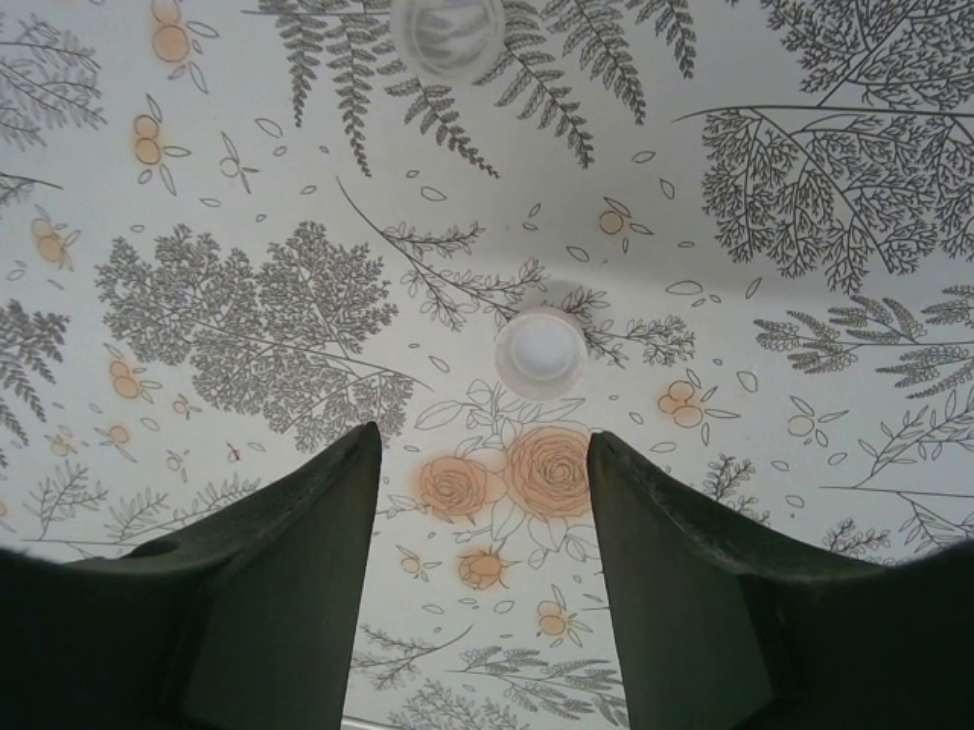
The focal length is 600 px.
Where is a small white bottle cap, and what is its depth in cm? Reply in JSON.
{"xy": [539, 356], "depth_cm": 20.1}
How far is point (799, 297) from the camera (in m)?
0.19
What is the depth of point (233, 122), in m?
0.20
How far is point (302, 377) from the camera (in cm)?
22.9
